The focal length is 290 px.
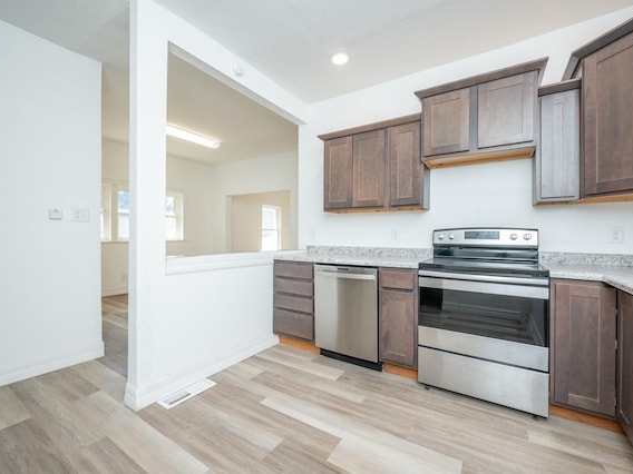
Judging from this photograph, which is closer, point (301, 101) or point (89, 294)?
point (89, 294)

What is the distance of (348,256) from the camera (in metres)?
2.99

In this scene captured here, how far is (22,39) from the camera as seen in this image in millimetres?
2292

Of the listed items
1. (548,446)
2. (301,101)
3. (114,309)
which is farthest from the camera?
(114,309)

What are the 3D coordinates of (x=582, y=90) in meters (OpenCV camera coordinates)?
(1.77, -0.98, 1.94)

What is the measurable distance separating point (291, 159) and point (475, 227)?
4.21m

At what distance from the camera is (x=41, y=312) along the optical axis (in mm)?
2370

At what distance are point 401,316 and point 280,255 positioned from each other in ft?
4.55

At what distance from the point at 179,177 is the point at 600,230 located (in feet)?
22.1

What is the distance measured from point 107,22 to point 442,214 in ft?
10.7

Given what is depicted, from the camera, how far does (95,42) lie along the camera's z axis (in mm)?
2448

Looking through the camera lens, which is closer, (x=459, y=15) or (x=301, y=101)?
(x=459, y=15)

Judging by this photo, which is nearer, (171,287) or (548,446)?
(548,446)

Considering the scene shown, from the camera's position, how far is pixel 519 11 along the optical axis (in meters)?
2.12

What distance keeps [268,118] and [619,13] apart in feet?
11.7

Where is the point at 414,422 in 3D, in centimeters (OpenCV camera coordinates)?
(61, 117, 181)

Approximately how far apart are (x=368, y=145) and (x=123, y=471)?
2920mm

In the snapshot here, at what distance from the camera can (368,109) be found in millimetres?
3221

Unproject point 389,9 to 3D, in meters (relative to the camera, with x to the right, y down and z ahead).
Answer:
(0.53, -1.67, 2.10)

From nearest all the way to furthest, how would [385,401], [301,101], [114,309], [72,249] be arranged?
1. [385,401]
2. [72,249]
3. [301,101]
4. [114,309]

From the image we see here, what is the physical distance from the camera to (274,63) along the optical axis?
277cm

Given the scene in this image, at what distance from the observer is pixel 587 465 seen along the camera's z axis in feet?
4.83

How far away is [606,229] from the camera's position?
2.15m
